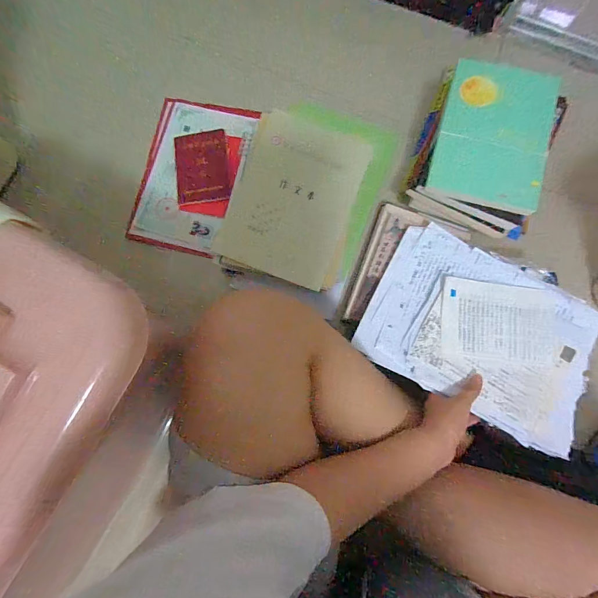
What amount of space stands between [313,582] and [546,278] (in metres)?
0.48

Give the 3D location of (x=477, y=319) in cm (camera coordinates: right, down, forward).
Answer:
(24.3, 2.8, 45.0)

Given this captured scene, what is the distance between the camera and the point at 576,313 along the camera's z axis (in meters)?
0.45

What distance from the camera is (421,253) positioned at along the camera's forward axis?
482 millimetres

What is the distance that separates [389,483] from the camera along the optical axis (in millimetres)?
355

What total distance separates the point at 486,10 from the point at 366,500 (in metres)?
0.80

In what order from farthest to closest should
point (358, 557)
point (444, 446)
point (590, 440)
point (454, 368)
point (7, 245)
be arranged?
point (590, 440) → point (454, 368) → point (444, 446) → point (358, 557) → point (7, 245)

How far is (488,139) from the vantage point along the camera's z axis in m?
0.45

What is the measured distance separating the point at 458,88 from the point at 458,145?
0.252 feet

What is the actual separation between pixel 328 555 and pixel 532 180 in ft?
1.68

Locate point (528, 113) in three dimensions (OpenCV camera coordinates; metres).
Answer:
(0.307, -0.248, 0.442)

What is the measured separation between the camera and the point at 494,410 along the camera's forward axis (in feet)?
1.37

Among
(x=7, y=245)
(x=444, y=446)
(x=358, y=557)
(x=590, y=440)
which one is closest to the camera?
(x=7, y=245)

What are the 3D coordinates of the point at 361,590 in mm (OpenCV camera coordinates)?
(58, 267, 303)

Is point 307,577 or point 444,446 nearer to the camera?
point 307,577

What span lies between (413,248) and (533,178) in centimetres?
17.9

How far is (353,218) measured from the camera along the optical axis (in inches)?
21.43

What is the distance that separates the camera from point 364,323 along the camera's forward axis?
17.85 inches

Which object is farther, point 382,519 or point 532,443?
point 532,443

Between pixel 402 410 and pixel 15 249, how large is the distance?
417 mm

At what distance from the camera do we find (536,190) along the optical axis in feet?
1.48

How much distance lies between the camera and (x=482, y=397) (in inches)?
16.55

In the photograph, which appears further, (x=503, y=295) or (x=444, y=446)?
(x=503, y=295)
